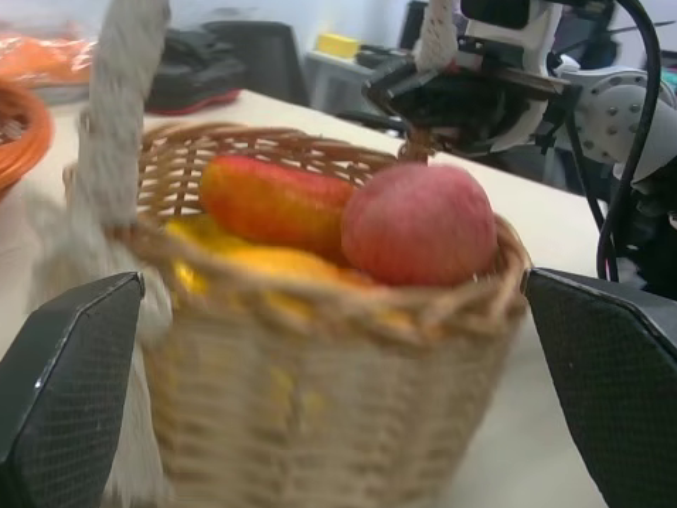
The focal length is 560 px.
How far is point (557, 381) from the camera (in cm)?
9.2
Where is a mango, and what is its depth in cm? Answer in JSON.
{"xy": [272, 204], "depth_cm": 27.7}
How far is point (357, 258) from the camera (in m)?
0.24
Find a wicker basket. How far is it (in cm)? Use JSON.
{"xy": [319, 408], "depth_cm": 16.3}
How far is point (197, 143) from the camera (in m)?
0.31
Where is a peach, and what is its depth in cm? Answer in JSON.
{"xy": [419, 228], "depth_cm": 22.1}
